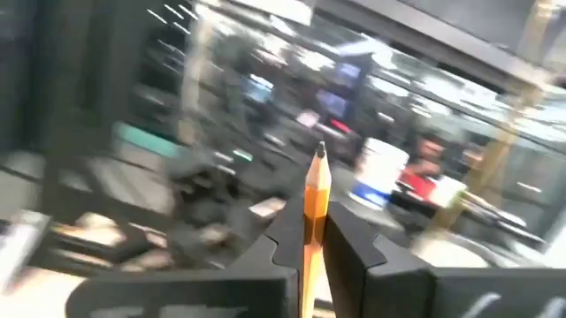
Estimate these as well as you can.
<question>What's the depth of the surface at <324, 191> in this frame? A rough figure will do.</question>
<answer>0.1 meters</answer>
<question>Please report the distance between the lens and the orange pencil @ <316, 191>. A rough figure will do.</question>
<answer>0.1 meters</answer>
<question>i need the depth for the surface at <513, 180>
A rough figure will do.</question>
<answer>3.7 meters</answer>
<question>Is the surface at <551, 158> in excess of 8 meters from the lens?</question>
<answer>no</answer>
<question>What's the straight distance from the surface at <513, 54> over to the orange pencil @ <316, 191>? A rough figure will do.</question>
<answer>4.5 meters</answer>
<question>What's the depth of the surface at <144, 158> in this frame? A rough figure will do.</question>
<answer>3.2 meters</answer>
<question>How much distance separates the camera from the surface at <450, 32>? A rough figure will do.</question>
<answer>3.4 meters</answer>
